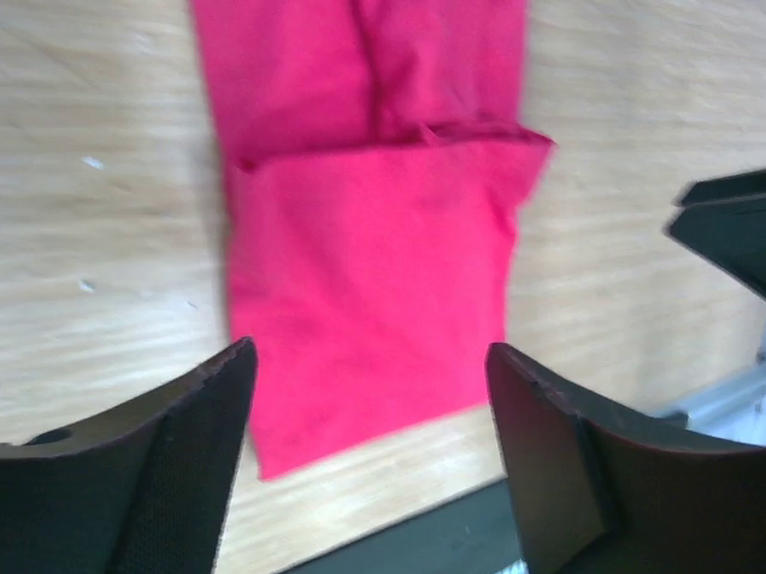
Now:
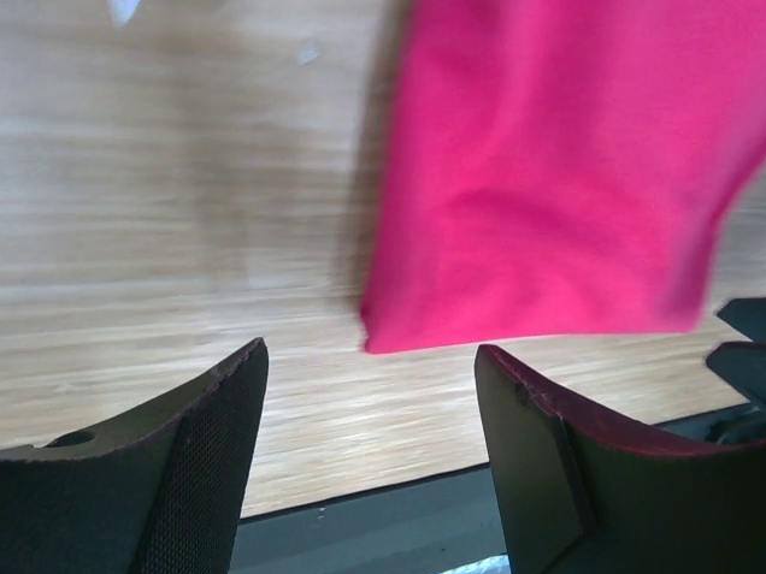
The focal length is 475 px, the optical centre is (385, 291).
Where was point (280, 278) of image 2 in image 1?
hidden
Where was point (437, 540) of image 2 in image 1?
out of view
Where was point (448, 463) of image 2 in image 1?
[308, 550]
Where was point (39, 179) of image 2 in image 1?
out of view
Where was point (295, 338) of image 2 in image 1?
hidden
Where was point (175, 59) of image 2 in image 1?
out of view
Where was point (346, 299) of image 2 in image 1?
hidden
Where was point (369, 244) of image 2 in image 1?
hidden
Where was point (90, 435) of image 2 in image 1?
on the gripper
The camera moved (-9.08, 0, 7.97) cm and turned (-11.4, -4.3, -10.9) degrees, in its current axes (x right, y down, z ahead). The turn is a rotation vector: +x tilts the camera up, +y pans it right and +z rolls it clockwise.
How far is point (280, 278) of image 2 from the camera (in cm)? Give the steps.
In image 1: hidden, so can't triangulate
Depth ~ 16.9 cm
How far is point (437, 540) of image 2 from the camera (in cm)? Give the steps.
In image 1: out of view, so can't triangulate
Depth ~ 31.1 cm
